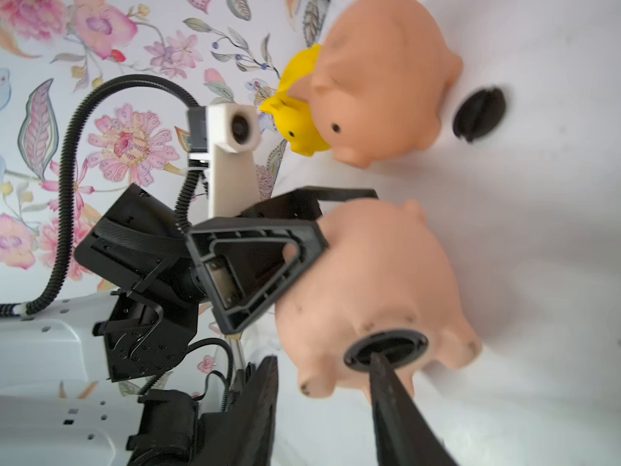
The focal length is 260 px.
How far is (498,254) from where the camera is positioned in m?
0.147

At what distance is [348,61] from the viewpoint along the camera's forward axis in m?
0.162

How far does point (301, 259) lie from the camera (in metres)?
0.128

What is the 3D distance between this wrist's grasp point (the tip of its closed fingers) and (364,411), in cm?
14.9

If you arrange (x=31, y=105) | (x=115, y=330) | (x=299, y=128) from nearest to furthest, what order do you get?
(x=115, y=330) → (x=299, y=128) → (x=31, y=105)

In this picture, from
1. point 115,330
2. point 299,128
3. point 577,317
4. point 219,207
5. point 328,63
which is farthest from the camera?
point 299,128

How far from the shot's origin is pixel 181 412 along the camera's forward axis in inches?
13.73

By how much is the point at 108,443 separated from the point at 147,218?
247 millimetres

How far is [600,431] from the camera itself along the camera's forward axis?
102 millimetres

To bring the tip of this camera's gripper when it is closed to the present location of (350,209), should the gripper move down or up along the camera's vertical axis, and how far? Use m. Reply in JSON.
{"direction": "up", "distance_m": 0.060}

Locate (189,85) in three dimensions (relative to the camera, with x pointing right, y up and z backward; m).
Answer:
(-0.252, 0.290, -0.547)

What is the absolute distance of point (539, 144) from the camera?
0.455 ft

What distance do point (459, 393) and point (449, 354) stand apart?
0.146 feet

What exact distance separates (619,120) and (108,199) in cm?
69.4

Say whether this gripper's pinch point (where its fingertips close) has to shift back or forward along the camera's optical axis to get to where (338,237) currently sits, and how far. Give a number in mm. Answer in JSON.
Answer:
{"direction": "forward", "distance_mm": 30}

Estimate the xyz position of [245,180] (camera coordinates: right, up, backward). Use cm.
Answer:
(-4.9, 3.8, -20.2)

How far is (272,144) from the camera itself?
636mm

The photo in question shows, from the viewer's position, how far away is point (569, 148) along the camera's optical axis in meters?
0.127

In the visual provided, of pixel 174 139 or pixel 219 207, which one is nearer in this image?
pixel 219 207

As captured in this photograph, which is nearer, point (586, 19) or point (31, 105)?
point (586, 19)

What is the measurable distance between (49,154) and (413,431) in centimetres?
68.1

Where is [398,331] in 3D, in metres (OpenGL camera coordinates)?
(0.038, -0.040, -0.113)

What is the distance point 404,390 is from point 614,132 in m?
0.147

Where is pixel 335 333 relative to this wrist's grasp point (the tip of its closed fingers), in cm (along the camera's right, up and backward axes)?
(0.7, 0.6, -2.1)

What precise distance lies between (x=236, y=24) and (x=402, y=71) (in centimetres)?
55.0

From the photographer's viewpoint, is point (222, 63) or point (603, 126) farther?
point (222, 63)

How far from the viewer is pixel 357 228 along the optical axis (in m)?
0.125
